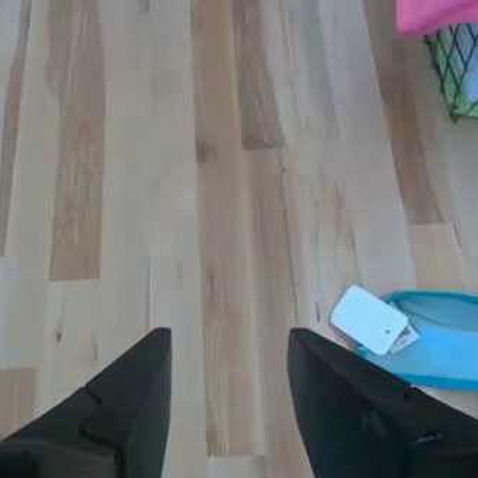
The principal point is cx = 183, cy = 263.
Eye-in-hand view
> Work out the vector from the gripper's fingertips to the white tag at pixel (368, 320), giving x, y, z in mm along the camera axes x right, y forward, z up.
[128, 248, -24]
